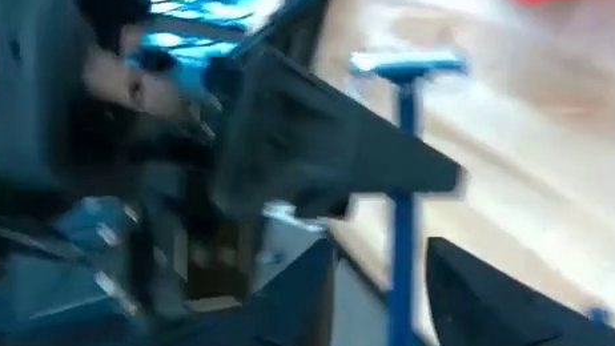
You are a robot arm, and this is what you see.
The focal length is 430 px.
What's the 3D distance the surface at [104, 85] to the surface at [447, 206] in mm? 317 mm
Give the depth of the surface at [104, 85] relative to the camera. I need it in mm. 121 mm
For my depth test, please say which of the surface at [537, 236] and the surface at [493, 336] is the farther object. The surface at [537, 236]
